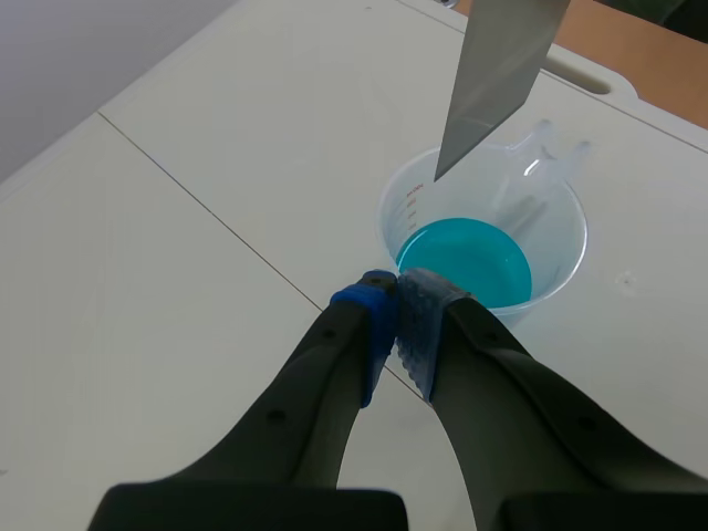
Weighing the spot at 205,20 against the spot at 555,416 for camera distance, the nearer is the spot at 555,416.
The estimated depth of the spot at 62,311 from the camera is 310 millimetres.
Looking through the camera, the spot at 423,406 is about 254 millimetres away.
